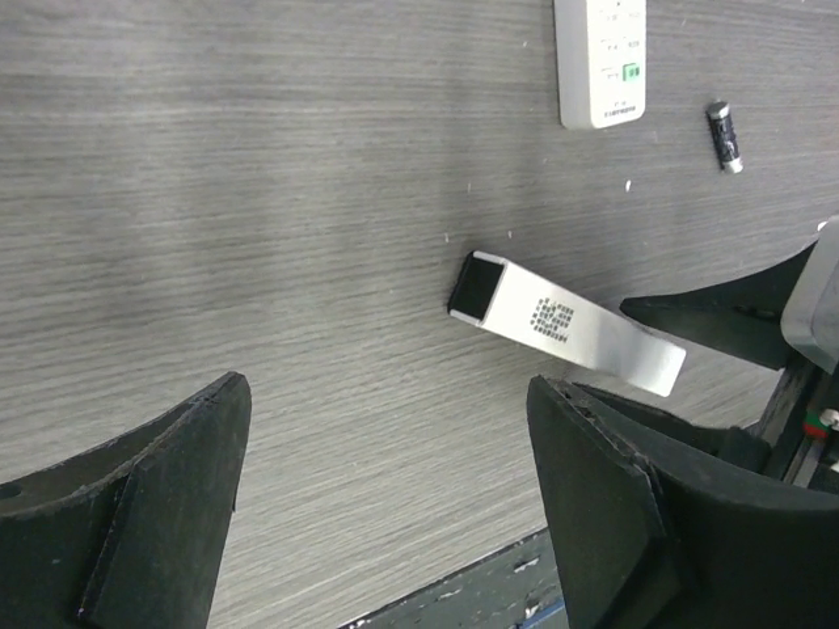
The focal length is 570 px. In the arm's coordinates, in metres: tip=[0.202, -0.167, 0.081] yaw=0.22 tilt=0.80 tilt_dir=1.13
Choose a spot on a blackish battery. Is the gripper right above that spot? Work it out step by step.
Blackish battery: at (724, 136)
Spot straight below the gripper: (292, 321)
Gap right in the picture ≈ 0.250 m
Gap up in the picture ≈ 0.070 m
Picture right, in the arm's axes = (cos(yaw), sin(yaw)) = (cos(0.22), sin(0.22)) = (0.976, 0.218)
Picture up, in the arm's axes = (-sin(yaw), cos(yaw)) = (-0.218, 0.976)
Move = gap right · picture right + gap up · picture up = 0.250 · (0.976, 0.218) + 0.070 · (-0.218, 0.976) = (0.229, 0.123) m
Target = tip + move = (0.202, -0.167) + (0.229, 0.123) = (0.431, -0.044) m
Length of the move = √(0.229² + 0.123²) = 0.260 m
Lined up (within 0.02 m)? 0.260 ≥ 0.02, so no
